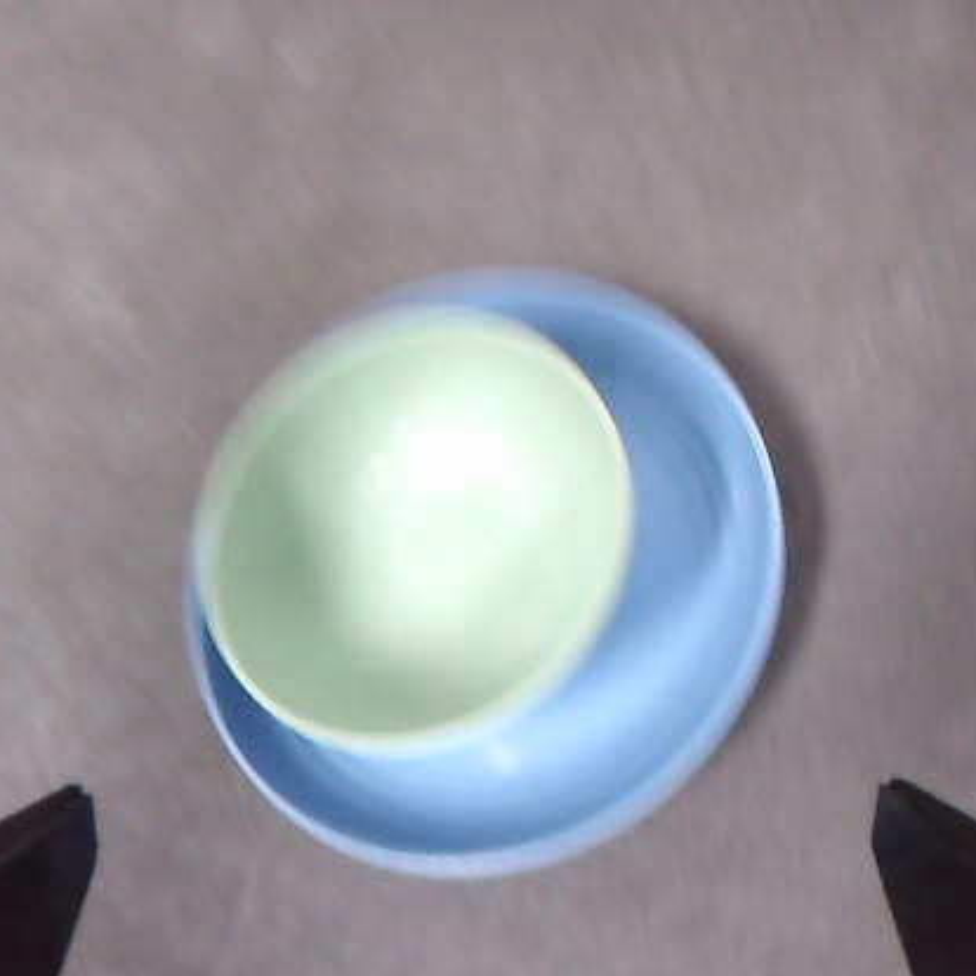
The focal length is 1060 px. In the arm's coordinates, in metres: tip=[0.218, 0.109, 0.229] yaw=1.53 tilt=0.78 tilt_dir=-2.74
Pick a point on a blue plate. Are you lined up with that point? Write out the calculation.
Blue plate: pixel (515, 800)
Where the gripper would land if it went straight down: (766, 879)
Gap right in the picture: about -0.074 m
Gap up in the picture: about 0.024 m
Picture right, in the arm's axes = (cos(yaw), sin(yaw)) = (cos(1.53), sin(1.53)) = (0.041, 0.999)
Picture up, in the arm's axes = (-sin(yaw), cos(yaw)) = (-0.999, 0.041)
Move = gap right * picture right + gap up * picture up = -0.074 * (0.041, 0.999) + 0.024 * (-0.999, 0.041) = (-0.027, -0.073) m
Target = tip + move = (0.218, 0.109) + (-0.027, -0.073) = (0.191, 0.036) m
Distance to move = sqrt((-0.027)^2 + (-0.073)^2) = 0.078 m
Lined up (within 0.02 m)? 0.078 >= 0.02, so no
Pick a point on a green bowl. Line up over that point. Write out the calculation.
Green bowl: pixel (413, 524)
Where the gripper would land if it went straight down: (766, 879)
Gap right in the picture: about -0.106 m
Gap up in the picture: about 0.117 m
Picture right, in the arm's axes = (cos(yaw), sin(yaw)) = (cos(1.53), sin(1.53)) = (0.041, 0.999)
Picture up, in the arm's axes = (-sin(yaw), cos(yaw)) = (-0.999, 0.041)
Move = gap right * picture right + gap up * picture up = -0.106 * (0.041, 0.999) + 0.117 * (-0.999, 0.041) = (-0.121, -0.101) m
Target = tip + move = (0.218, 0.109) + (-0.121, -0.101) = (0.097, 0.008) m
Distance to move = sqrt((-0.121)^2 + (-0.101)^2) = 0.158 m
Lined up before moving (within 0.02 m)? 0.158 >= 0.02, so no
